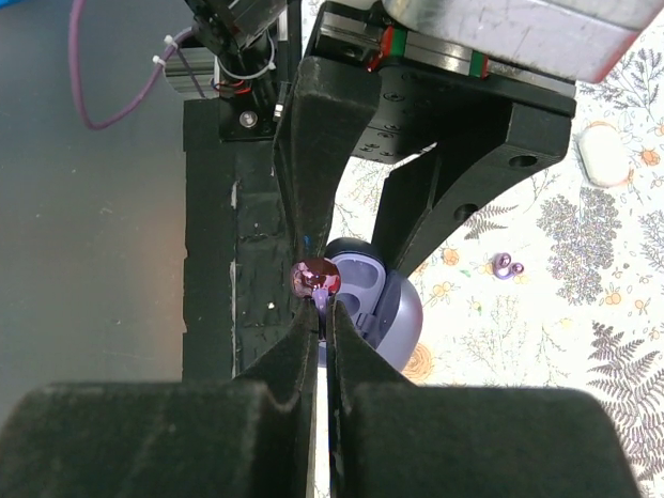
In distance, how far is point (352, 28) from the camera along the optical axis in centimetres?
11.2

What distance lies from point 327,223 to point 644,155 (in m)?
0.472

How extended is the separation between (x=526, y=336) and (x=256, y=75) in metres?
0.404

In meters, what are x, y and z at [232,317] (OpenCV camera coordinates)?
(-0.105, 0.073, 0.443)

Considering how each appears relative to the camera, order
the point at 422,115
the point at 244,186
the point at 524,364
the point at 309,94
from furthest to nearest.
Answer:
the point at 244,186
the point at 524,364
the point at 422,115
the point at 309,94

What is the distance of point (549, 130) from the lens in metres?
0.119

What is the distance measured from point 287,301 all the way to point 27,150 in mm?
356

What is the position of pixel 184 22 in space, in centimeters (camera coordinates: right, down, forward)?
(-18.0, -27.6, 51.1)

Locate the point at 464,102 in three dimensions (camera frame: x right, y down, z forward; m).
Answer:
(0.039, -0.043, 0.124)

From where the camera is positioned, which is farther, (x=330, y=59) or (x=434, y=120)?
(x=434, y=120)

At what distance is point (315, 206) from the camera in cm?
15.3

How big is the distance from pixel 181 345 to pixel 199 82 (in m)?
0.304

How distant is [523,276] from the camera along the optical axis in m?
0.443

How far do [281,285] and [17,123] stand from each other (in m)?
0.373

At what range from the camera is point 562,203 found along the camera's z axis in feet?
1.498

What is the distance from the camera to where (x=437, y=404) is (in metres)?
0.033

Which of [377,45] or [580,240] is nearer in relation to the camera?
[377,45]

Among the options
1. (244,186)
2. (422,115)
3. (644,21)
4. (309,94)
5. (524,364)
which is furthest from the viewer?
(244,186)

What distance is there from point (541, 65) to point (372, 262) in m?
0.107

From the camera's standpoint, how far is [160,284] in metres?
0.452

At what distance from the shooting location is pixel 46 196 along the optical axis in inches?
18.67

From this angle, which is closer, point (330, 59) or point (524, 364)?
point (330, 59)

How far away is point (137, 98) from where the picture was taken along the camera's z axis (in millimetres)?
491
